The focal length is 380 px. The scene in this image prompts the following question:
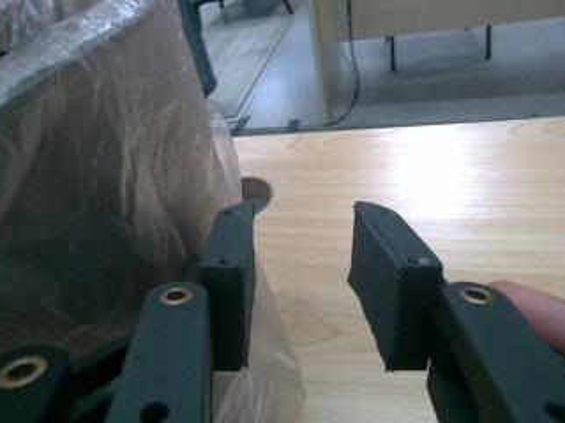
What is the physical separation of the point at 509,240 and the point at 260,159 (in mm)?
186

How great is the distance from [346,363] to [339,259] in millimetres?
62

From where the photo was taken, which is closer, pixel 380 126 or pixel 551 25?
pixel 380 126

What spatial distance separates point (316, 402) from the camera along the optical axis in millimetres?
166

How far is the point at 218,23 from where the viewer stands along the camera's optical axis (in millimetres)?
3085

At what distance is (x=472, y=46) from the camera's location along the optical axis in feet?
6.213

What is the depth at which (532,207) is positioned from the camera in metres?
0.226

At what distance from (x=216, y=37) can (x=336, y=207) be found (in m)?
2.887

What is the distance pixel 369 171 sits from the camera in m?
0.278

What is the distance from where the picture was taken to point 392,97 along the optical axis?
1658 millimetres

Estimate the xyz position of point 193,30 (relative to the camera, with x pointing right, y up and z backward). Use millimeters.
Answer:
(-419, 849, -1781)

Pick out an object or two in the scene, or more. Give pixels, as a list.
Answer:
- clear bag (32, 177)

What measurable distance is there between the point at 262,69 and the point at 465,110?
113.8 cm

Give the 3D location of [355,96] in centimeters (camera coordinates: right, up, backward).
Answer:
(32.8, 52.0, -173.2)

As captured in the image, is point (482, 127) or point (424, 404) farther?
point (482, 127)

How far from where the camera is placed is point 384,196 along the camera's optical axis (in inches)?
10.07

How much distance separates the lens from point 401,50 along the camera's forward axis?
6.608ft

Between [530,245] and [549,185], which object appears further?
[549,185]
